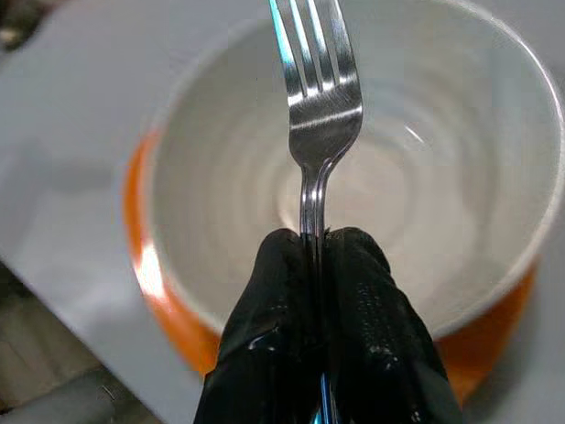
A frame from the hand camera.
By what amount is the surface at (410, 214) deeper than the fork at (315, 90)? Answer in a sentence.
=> From the camera, the surface at (410, 214) is more distant than the fork at (315, 90) by 4.6 centimeters.
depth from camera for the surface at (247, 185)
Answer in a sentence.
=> The distance between the lens and the surface at (247, 185) is 18.5 centimeters.
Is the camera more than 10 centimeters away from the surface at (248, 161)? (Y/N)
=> Y.
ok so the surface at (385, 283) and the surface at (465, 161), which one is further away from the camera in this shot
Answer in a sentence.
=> Between the surface at (385, 283) and the surface at (465, 161), the one lying at greater depth is the surface at (465, 161).
